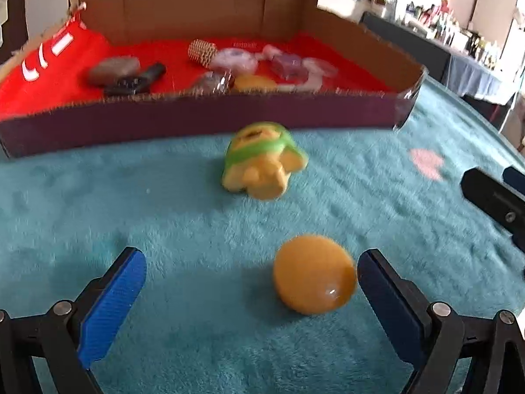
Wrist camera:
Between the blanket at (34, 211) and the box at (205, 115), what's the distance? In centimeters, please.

About 12.6 centimeters.

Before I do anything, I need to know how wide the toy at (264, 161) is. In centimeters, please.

It measures about 4.2 centimeters.

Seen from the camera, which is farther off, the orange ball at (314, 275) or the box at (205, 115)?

the box

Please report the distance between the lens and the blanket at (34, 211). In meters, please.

It's 0.122 meters away.

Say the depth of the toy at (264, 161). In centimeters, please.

13.5 centimeters, roughly.

